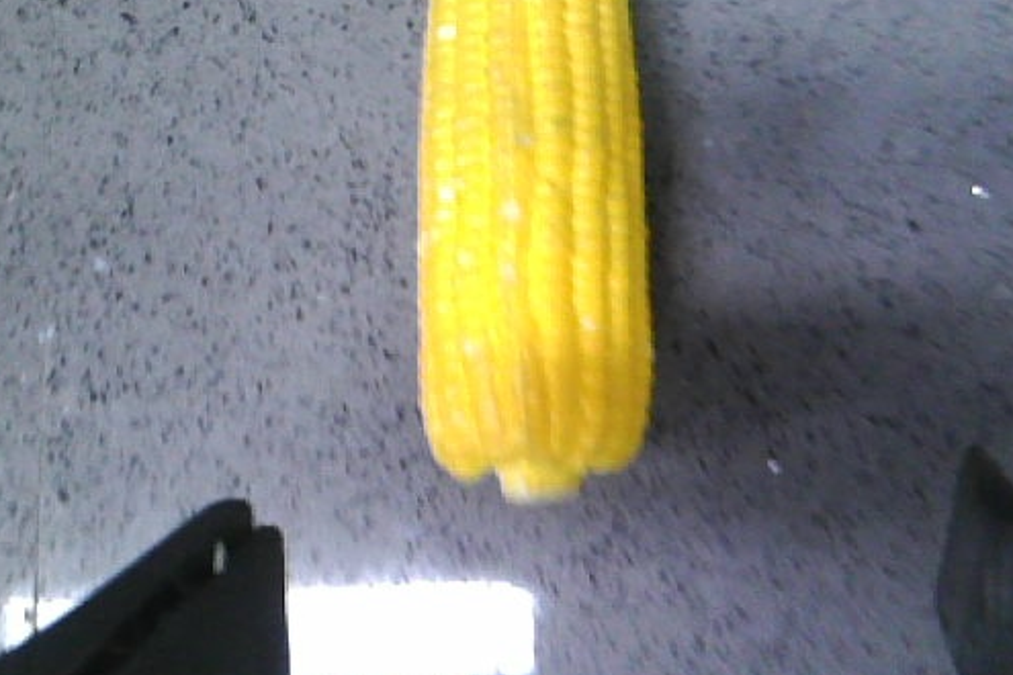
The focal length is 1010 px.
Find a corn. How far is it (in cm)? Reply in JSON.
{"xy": [533, 170], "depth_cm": 20.8}
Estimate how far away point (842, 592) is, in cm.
24.4
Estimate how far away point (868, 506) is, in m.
0.247
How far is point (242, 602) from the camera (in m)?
0.104
